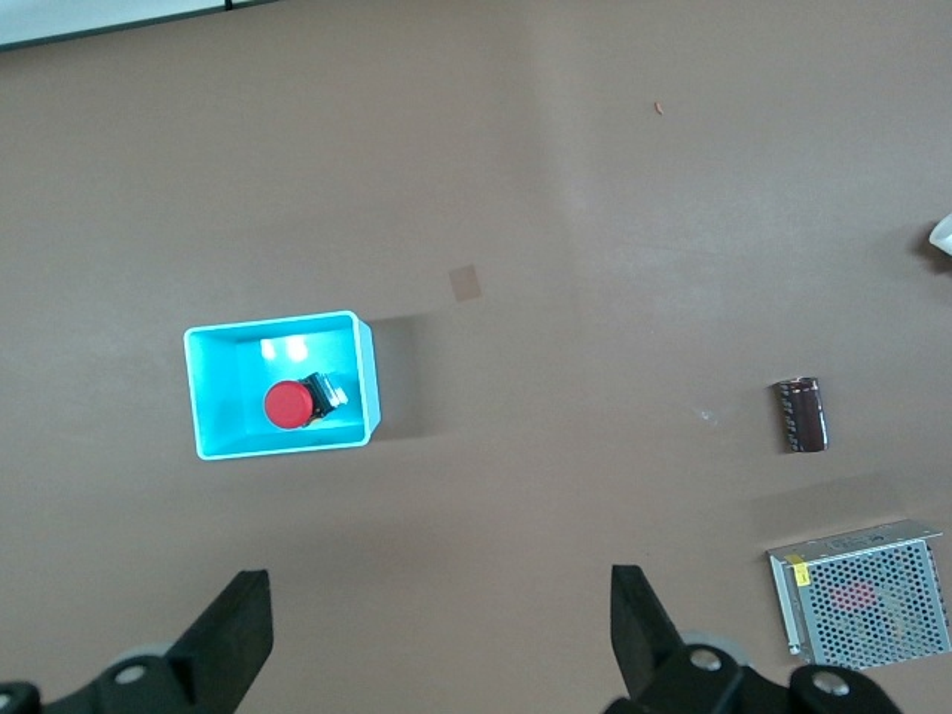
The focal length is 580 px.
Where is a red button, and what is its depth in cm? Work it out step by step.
Pixel: (289, 402)
Edges: (265, 404), (313, 404)
Apparent size = 313 - 265 = 48 px
Actual size ~ 3.8 cm
Distance from the camera = focal length * actual size / apparent size = 580 * 3.8 / 48 = 45.9 cm
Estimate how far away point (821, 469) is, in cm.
51.1
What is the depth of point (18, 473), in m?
0.55
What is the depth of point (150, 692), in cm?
9.8
